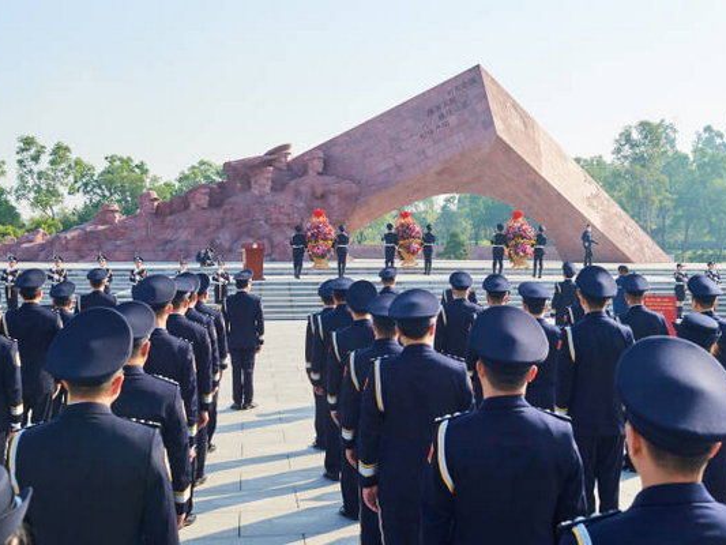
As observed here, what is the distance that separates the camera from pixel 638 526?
4.36ft

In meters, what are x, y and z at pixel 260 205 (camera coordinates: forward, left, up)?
(25.72, 4.22, 2.79)

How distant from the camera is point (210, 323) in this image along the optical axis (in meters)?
5.79

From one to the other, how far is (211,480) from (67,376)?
358cm

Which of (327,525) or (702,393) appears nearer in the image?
(702,393)

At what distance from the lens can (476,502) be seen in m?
2.06

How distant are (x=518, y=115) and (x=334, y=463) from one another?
2335 cm

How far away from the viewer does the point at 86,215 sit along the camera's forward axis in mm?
49484

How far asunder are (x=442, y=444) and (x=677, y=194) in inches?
2786

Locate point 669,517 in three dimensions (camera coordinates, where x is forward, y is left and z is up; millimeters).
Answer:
(1318, -653, -521)

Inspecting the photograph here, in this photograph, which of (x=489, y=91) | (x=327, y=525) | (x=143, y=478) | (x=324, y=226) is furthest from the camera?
(x=489, y=91)

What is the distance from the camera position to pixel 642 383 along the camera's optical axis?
56.0 inches

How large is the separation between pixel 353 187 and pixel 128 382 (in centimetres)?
2300

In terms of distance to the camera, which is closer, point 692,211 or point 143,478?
point 143,478

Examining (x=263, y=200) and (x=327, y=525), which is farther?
(x=263, y=200)

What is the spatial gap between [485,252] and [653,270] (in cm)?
1902

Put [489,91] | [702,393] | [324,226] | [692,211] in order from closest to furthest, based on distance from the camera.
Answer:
1. [702,393]
2. [324,226]
3. [489,91]
4. [692,211]

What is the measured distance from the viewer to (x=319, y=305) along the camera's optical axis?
16.9 metres

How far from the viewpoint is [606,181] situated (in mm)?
58448

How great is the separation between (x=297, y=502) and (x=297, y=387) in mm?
3903

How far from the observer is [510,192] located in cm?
2709

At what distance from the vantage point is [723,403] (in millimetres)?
1358

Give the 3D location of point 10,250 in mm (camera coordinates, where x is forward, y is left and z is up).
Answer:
(29285, 16549, 1056)
